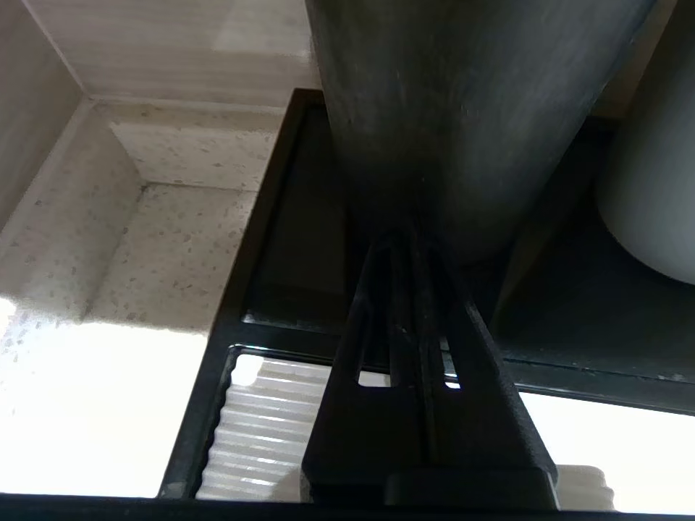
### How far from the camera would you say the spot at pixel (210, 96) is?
8.4 in

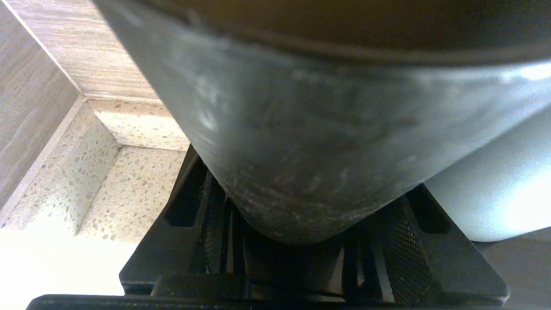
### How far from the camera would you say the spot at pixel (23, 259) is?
6.2 in

